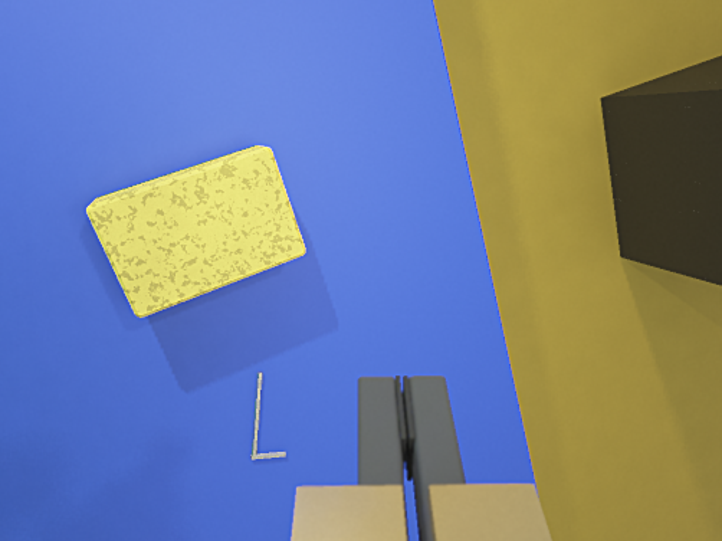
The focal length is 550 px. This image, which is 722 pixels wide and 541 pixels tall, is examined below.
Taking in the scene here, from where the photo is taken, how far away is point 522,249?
144.7cm

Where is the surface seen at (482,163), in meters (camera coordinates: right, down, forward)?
(0.296, -0.261, 1.349)

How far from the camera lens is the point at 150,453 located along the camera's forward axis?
369 millimetres

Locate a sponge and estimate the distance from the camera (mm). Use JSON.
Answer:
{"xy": [197, 229], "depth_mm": 306}

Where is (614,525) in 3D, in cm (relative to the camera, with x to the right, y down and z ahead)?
(83.8, 84.2, 182.5)

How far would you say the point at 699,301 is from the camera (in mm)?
1708

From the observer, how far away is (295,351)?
0.39 meters

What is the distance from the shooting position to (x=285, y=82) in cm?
34.1

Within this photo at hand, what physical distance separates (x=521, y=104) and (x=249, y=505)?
120.0 centimetres

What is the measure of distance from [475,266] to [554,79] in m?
1.12

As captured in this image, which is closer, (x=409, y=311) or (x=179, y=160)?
(x=179, y=160)

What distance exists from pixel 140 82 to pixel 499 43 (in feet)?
3.78

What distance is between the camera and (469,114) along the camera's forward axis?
51.46 inches

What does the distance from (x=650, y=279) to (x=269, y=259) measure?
1580 millimetres

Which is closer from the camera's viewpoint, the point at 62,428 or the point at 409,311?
the point at 62,428

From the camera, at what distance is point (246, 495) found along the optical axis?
0.40 metres

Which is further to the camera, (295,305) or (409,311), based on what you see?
(409,311)

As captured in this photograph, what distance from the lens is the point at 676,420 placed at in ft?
5.92

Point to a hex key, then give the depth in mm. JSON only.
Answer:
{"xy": [256, 425], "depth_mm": 385}
